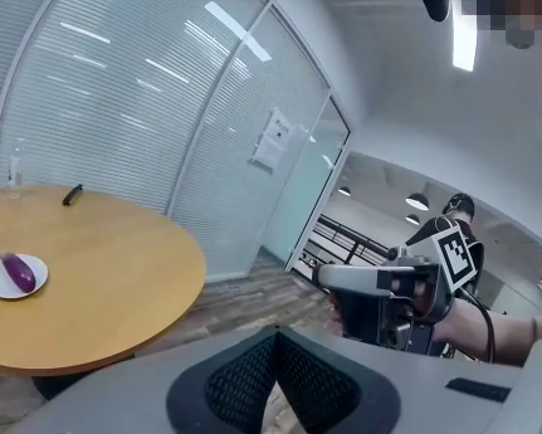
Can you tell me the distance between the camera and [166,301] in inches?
16.58

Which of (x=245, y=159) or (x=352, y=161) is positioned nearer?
(x=245, y=159)

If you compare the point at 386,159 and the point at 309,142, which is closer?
the point at 309,142

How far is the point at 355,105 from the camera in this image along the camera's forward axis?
7.371 feet

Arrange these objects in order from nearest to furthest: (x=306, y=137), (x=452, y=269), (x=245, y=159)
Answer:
(x=452, y=269) → (x=245, y=159) → (x=306, y=137)

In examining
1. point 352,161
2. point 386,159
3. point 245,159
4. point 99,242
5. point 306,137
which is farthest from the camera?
point 352,161

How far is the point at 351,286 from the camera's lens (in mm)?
157

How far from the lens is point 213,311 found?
4.776 feet

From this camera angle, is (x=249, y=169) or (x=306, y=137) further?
(x=306, y=137)

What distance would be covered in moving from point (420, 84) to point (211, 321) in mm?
4000

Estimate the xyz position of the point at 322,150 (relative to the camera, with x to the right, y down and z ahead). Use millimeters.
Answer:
(639, -841, 2280)

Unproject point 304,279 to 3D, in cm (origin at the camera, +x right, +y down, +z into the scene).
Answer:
(51.7, 95.8, 276.6)

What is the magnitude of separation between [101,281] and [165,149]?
3.054ft

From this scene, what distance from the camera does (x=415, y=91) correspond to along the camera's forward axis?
2162 millimetres

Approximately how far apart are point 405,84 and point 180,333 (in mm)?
4094

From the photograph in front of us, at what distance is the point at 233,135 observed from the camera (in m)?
1.353

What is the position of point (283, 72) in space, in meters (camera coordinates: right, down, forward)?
(0.097, -1.204, 1.380)

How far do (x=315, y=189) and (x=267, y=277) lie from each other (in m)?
1.342

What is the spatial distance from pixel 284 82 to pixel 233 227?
4.441ft

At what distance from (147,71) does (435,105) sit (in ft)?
10.929

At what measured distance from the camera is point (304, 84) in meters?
1.592

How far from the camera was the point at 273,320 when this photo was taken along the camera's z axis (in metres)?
1.618

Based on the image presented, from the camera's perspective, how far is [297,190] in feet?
7.405
